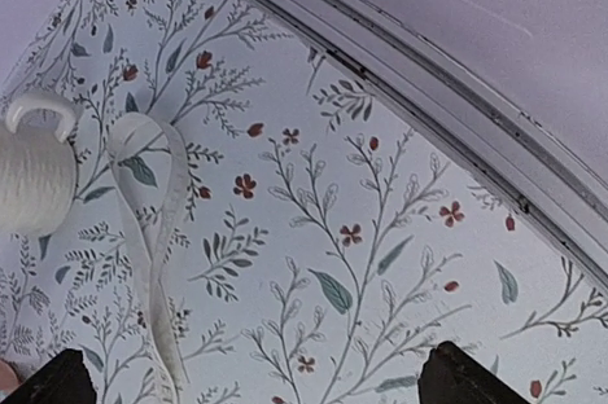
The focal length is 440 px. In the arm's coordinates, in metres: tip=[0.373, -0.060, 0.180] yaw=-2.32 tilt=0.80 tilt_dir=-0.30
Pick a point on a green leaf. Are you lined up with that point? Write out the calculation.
Green leaf: pixel (340, 297)
Going straight down, the gripper lands at: (375, 303)
Error right in the picture: about -0.022 m
Error up in the picture: about 0.004 m
Picture right, in the arm's axes = (cos(yaw), sin(yaw)) = (cos(-2.32), sin(-2.32)) = (-0.681, -0.732)
Picture up, in the arm's axes = (-sin(yaw), cos(yaw)) = (0.732, -0.681)
Move = error right * picture right + error up * picture up = -0.022 * (-0.681, -0.732) + 0.004 * (0.732, -0.681) = (0.018, 0.013) m
New position = tip + move = (0.373, -0.060) + (0.018, 0.013) = (0.391, -0.047) m
Distance to move = sqrt(0.018^2 + 0.013^2) = 0.022 m
Lined up (within 0.02 m)? 0.022 >= 0.02, so no
